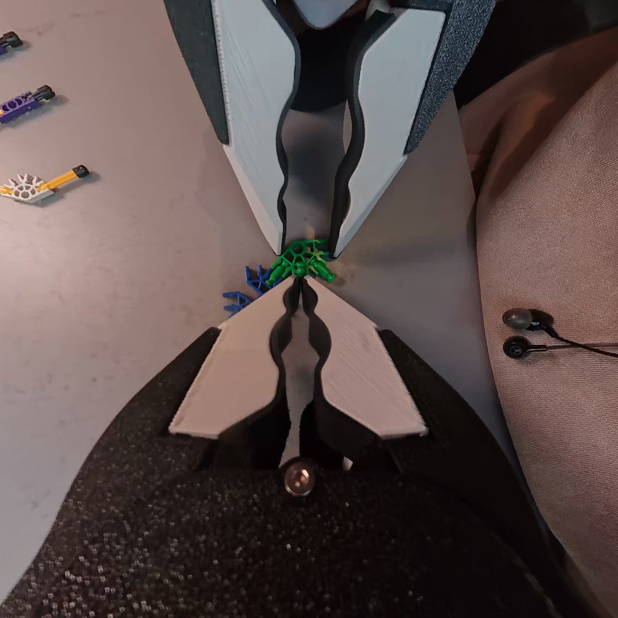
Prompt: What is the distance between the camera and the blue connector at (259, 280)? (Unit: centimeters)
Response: 15.7 centimeters.

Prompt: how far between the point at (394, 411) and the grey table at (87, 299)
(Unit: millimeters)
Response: 167 millimeters.

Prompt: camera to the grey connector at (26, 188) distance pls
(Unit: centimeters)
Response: 14.4 centimeters.

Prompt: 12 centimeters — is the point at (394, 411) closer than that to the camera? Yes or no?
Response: Yes.

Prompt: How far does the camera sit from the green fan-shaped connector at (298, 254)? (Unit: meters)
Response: 0.158 meters.

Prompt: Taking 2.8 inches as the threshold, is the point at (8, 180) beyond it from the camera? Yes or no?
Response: Yes.

